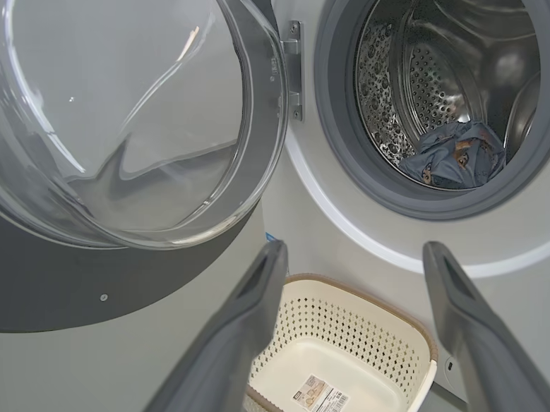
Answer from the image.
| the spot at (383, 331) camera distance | 539 millimeters |
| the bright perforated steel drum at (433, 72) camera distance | 808 millimeters |
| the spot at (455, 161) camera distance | 510 millimeters |
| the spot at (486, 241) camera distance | 390 millimeters |
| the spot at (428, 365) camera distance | 423 millimeters |
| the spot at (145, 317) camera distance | 764 millimeters |
